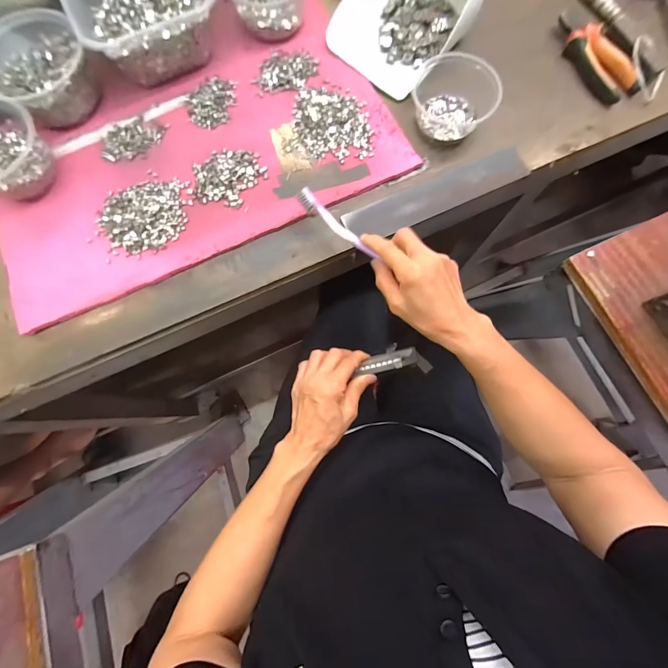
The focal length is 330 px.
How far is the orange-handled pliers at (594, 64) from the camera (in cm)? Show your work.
Edge pixels: (564, 11), (628, 95)
Real size across the view ≈ 14.6 cm
Size in pixels = √((628 − 564)² + (95 − 11)²) = 106 px
Depth = focal length × real size ÷ size in pixels = 330 × 14.6 ÷ 106 = 45.5 cm
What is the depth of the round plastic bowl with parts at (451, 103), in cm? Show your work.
Edge pixels: (456, 51), (456, 142)
Real size across the view ≈ 11.8 cm
Size in pixels = 142 − 51 = 91 px
Depth = focal length × real size ÷ size in pixels = 330 × 11.8 ÷ 91 = 42.8 cm
